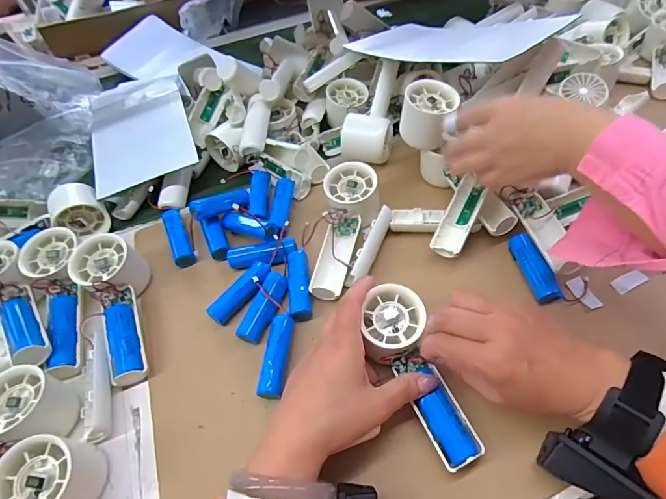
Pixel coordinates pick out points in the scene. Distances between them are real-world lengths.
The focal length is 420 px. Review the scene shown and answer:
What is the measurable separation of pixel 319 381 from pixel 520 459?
170mm

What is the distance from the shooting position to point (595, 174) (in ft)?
0.98

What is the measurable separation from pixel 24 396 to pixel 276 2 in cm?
83.6

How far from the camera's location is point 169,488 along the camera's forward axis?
34.2 centimetres

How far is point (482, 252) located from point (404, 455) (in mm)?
209

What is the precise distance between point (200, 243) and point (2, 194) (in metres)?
0.27

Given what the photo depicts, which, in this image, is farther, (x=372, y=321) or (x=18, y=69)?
(x=18, y=69)

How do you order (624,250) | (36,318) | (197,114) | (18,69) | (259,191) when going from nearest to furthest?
(624,250) < (36,318) < (259,191) < (197,114) < (18,69)

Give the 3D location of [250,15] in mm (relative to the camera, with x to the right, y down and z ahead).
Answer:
(-170, -488, 883)

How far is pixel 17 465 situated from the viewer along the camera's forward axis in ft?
1.06

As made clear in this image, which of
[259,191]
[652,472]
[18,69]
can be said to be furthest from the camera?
[18,69]

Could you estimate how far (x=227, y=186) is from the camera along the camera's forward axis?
0.54 meters

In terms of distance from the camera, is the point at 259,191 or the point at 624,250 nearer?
the point at 624,250

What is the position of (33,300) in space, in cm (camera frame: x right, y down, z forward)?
(-29.4, 5.0, 43.3)

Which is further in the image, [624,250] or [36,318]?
[36,318]

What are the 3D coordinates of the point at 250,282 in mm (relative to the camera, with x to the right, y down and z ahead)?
(-80, 33, 418)

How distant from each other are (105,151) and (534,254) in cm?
54.2

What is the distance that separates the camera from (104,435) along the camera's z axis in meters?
0.36

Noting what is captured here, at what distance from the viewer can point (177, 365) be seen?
406mm

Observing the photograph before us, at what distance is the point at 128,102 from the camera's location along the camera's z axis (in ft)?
2.05

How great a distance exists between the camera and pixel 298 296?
0.41m

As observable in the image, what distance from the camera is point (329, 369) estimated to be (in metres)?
0.30

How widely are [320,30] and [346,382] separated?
56.5 centimetres
